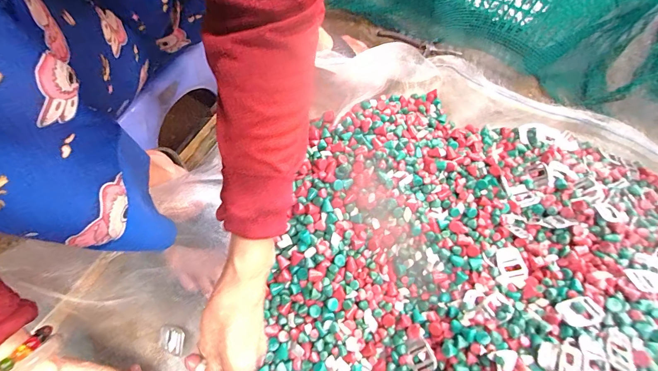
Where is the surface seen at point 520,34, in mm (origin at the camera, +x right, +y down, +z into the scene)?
(350, -275, 594)

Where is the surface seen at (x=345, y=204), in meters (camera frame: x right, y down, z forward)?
(0.021, 0.024, 0.411)

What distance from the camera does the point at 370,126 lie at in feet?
1.503

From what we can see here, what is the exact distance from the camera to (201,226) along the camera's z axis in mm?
368

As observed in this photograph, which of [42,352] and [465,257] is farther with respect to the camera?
[465,257]

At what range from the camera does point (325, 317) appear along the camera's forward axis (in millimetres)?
370

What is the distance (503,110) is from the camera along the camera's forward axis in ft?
1.704

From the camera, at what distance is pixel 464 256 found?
0.403 m

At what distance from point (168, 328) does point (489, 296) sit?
368 mm

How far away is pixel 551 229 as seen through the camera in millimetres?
427

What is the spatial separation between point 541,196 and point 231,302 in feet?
1.417

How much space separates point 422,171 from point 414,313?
0.186 m

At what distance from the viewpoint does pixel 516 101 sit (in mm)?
500

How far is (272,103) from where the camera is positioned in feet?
0.795

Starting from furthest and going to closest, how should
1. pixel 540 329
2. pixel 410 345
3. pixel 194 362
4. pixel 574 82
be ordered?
pixel 574 82 > pixel 410 345 > pixel 540 329 > pixel 194 362

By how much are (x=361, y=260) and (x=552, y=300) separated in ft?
0.710

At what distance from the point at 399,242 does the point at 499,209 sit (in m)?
0.144

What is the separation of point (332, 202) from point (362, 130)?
0.388ft

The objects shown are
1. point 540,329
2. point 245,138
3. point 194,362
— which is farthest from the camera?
point 540,329

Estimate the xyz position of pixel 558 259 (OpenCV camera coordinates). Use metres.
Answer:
(0.282, 0.091, 0.399)

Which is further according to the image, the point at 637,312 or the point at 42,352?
the point at 637,312

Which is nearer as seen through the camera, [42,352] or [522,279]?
[42,352]

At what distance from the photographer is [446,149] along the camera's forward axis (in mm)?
468
